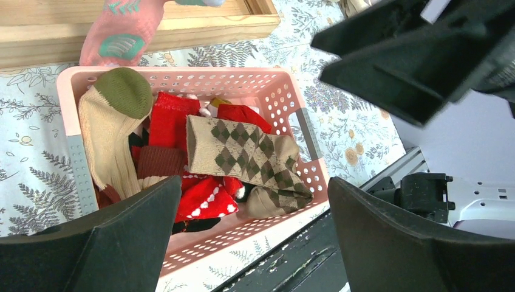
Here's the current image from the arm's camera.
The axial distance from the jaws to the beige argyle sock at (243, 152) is 11.5 centimetres.
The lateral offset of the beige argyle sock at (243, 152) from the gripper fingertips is 1.7 centimetres left.
